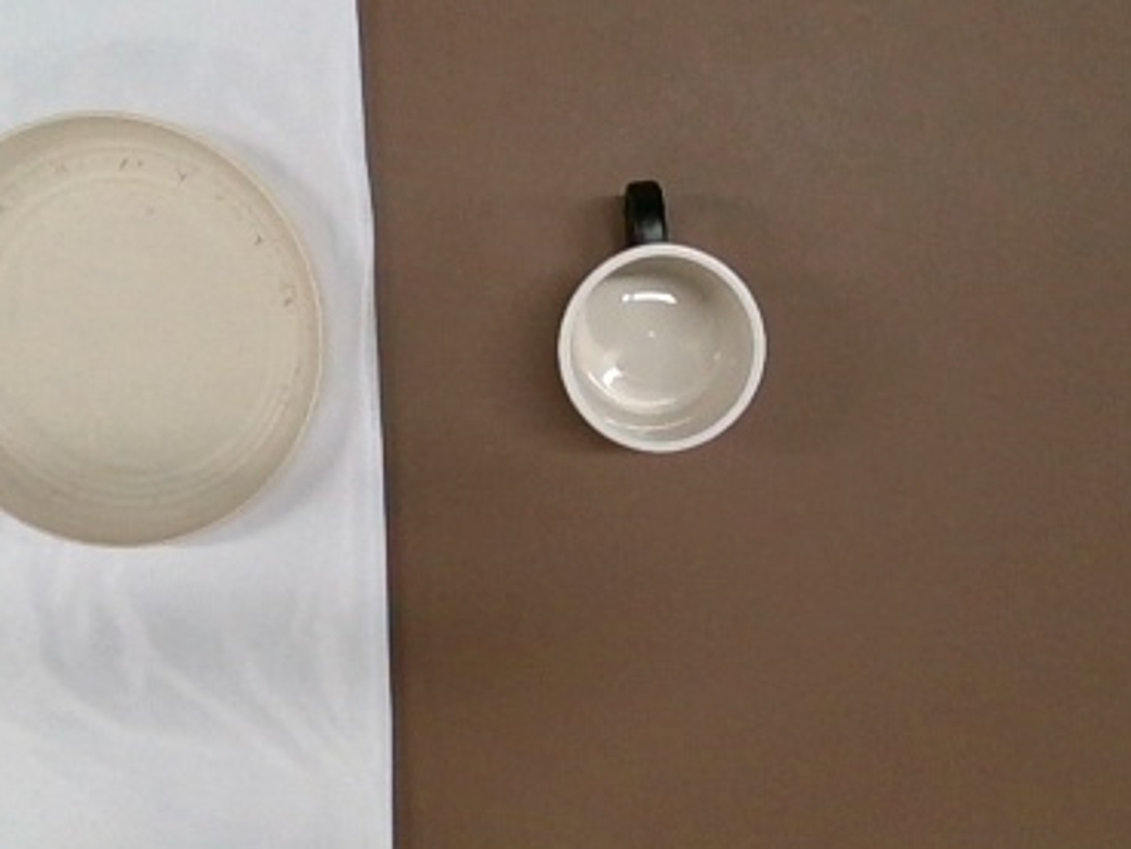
(1) Select false or true: the cup would be the longer one if set beside the plate near <108, 289>.
a) true
b) false
Solution: b
(2) Which of the cup or the plate near <108, 289> would need the larger backdrop to be photographed in full?
a) the cup
b) the plate
Solution: b
